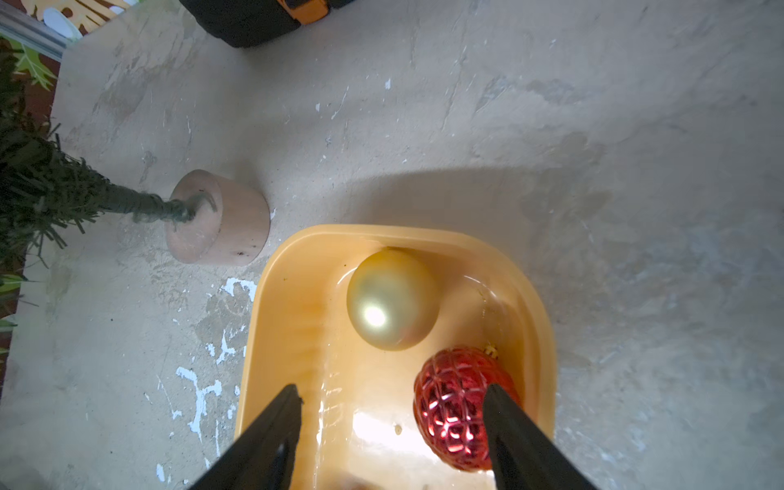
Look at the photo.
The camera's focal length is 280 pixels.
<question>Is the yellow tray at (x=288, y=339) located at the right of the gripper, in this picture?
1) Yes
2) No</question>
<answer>2) No</answer>
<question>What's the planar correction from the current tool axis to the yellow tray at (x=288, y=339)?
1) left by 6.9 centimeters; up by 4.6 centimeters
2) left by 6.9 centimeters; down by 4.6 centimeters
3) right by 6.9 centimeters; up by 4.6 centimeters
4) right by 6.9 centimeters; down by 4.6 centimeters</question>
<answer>2) left by 6.9 centimeters; down by 4.6 centimeters</answer>
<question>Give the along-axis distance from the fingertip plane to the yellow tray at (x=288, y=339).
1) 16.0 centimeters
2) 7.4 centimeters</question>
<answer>2) 7.4 centimeters</answer>
